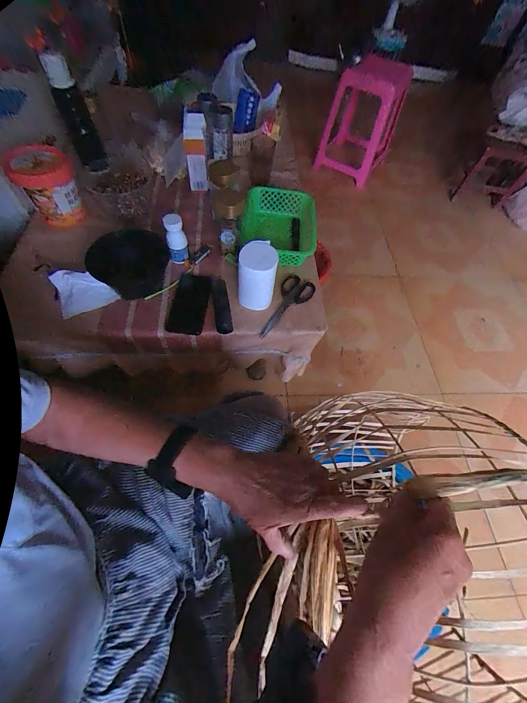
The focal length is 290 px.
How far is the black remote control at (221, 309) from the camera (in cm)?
64.8
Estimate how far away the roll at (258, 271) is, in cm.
63.2
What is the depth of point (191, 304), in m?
0.647
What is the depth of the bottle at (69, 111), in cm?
73.2
